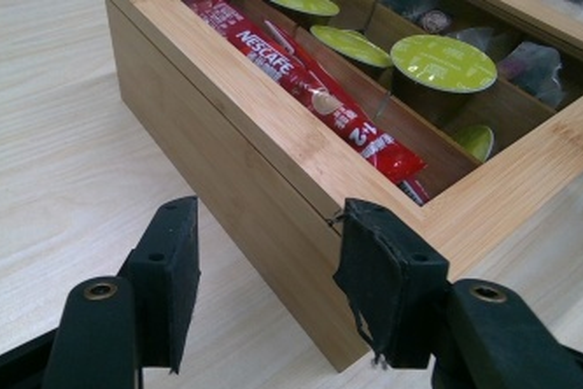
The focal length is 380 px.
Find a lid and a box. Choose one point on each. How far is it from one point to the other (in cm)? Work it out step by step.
Lid: at (435, 58), depth ≈ 19.7 cm
Box: at (272, 170), depth ≈ 15.0 cm
Difference in the image plane ≈ 10.9 cm
Depth difference = 19.7 - 15.0 = 4.7 cm
Straight-line distance = √(difference in the image plane² + depth difference²) = √(10.9² + 4.7²) = 11.9 cm
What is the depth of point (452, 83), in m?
0.186
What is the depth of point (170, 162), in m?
0.245
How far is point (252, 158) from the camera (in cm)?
15.9
